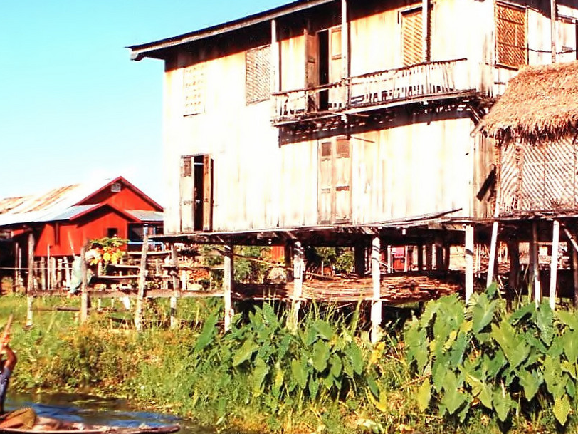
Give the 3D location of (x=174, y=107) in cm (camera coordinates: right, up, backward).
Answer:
(-323, 308, -2932)

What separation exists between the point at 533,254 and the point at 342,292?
15.9 ft

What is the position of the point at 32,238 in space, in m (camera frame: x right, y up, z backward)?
(-11.85, -1.00, -48.44)

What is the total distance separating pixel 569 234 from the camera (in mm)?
20723

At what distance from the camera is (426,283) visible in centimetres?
2337

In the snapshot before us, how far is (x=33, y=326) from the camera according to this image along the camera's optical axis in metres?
26.6

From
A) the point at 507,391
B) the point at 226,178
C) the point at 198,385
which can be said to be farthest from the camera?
the point at 226,178

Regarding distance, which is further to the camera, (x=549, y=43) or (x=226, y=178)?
(x=226, y=178)

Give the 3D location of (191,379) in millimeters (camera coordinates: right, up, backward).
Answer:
(-1780, -2970, -18802)

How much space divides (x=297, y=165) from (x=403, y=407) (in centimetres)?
1057

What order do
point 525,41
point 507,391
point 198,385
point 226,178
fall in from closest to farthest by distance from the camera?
point 507,391
point 198,385
point 525,41
point 226,178

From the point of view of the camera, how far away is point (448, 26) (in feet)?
73.4

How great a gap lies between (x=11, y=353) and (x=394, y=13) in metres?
11.7

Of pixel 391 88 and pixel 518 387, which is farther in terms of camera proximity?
pixel 391 88

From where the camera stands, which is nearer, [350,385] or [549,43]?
[350,385]

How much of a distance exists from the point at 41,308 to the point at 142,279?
438cm

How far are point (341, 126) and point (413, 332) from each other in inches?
365

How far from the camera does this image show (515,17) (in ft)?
74.8

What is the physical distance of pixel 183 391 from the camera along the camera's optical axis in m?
19.0

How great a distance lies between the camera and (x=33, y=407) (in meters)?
20.9

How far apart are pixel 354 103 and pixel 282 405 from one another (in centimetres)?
905

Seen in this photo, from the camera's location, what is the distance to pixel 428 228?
22646 mm

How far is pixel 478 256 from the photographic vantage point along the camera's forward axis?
970 inches
